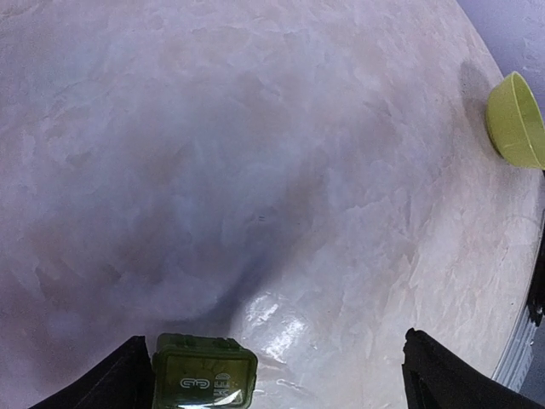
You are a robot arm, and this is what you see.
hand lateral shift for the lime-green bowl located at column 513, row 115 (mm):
right 236
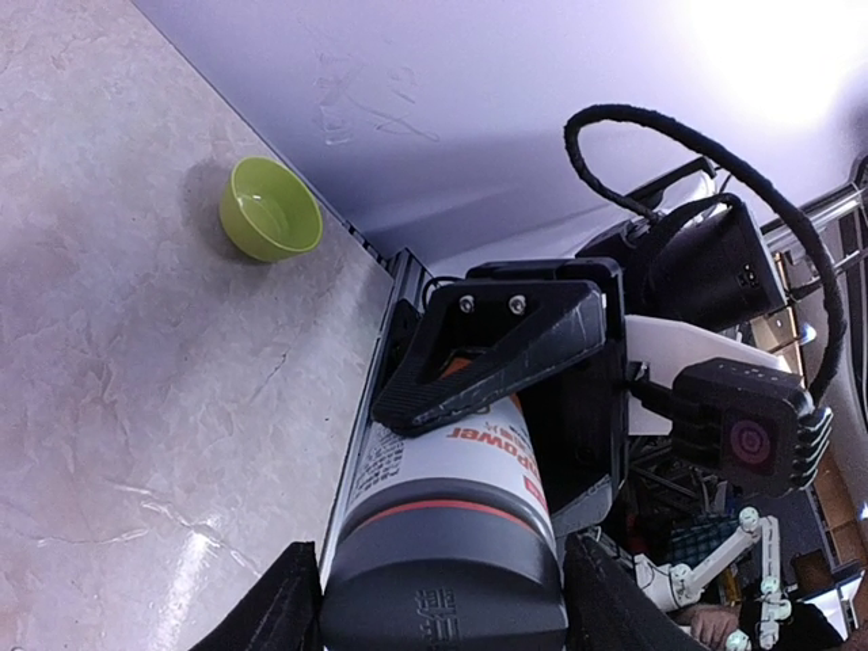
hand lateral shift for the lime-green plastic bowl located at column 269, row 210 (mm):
left 171
